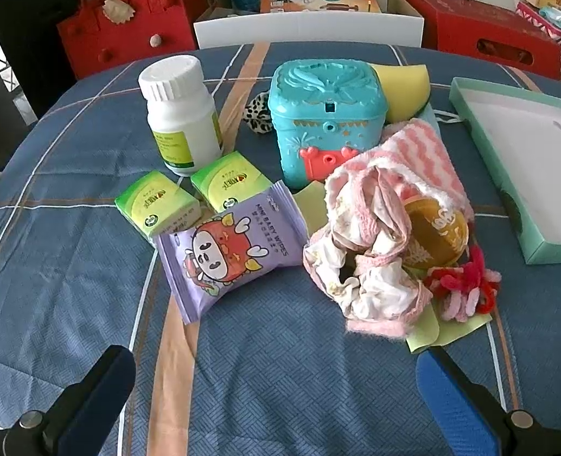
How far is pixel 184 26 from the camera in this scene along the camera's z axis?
1.674ft

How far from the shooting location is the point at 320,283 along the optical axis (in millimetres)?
200

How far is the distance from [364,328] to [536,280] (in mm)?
150

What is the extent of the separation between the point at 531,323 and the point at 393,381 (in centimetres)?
11.3

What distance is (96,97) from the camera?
16.56 inches

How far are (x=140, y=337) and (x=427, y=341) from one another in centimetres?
18.1

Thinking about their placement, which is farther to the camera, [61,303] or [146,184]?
[146,184]

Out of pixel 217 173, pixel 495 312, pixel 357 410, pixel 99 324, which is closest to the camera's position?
pixel 357 410

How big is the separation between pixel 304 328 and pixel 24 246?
0.275 meters

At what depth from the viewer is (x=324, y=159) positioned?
23.7 centimetres

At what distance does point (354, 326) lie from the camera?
0.184 m

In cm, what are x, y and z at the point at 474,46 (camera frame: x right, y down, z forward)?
(38.1, -36.6, 50.7)

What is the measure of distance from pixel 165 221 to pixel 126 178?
107 millimetres

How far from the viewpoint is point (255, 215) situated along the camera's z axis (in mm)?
220

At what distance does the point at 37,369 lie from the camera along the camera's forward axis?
0.183 m

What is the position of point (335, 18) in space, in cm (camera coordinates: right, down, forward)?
(9.3, -35.7, 48.2)

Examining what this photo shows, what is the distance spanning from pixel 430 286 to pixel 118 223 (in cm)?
24.8

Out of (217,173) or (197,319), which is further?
(217,173)

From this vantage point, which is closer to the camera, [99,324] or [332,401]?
[332,401]

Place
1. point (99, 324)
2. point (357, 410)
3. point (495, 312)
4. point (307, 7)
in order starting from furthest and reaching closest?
point (307, 7)
point (99, 324)
point (495, 312)
point (357, 410)

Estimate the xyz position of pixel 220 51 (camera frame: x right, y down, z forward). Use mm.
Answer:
(-93, -282, 472)

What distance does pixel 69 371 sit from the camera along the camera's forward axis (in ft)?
0.605

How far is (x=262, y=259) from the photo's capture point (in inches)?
8.16
